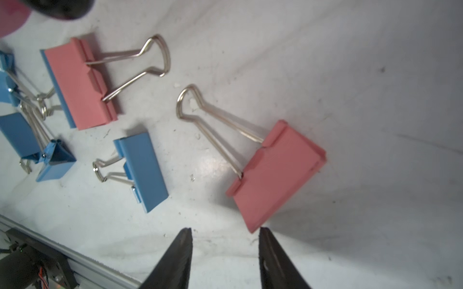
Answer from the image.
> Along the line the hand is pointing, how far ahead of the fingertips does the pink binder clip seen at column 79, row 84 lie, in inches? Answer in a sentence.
The forward distance from the fingertips along the gripper's pointing direction to the pink binder clip seen at column 79, row 84 is 1.9 inches.
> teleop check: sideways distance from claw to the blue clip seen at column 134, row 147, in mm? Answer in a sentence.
Laterally, the blue clip seen at column 134, row 147 lies away from the gripper tips by 61 millimeters to the left.
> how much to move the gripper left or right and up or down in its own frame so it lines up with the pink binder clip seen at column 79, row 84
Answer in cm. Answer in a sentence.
In the tool frame, pointing the fingers straight at the pink binder clip seen at column 79, row 84 calls for a shift of 9.7 centimeters to the left and 7.3 centimeters up.
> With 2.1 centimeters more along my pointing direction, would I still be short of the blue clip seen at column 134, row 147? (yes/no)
yes
